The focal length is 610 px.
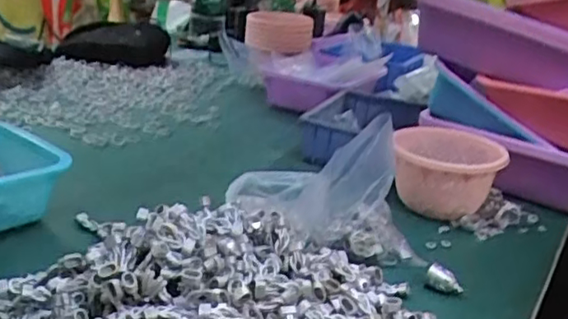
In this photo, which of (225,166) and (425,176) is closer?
(425,176)

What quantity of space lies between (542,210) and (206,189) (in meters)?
0.449

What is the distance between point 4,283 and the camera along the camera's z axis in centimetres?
52.1

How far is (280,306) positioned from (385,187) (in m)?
0.201

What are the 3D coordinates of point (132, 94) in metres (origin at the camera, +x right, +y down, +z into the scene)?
(-0.273, -0.118, 1.091)

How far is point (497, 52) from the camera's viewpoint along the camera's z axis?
754 mm

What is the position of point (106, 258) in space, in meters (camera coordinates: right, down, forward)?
(-0.149, 0.083, 0.510)

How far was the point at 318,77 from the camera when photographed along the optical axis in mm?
1031

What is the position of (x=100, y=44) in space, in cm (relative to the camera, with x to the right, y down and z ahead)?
(-35.9, -22.5, 118.9)

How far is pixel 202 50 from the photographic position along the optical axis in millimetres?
1344

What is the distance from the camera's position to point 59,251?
0.642m

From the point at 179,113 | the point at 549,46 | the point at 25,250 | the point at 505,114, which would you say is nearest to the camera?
the point at 25,250

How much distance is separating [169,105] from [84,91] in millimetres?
187

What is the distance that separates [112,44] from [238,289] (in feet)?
2.725

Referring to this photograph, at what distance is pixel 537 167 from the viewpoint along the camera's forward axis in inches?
30.86

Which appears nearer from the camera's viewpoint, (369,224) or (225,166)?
(369,224)

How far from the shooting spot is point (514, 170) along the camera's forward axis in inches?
30.83

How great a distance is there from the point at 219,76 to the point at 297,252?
689 mm

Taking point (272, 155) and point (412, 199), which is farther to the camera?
point (272, 155)

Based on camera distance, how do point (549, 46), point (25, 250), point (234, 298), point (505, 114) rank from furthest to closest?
point (505, 114) > point (549, 46) > point (25, 250) > point (234, 298)

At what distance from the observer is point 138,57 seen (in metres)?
1.168

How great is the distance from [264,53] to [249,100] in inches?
3.44

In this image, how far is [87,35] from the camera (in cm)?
114.7
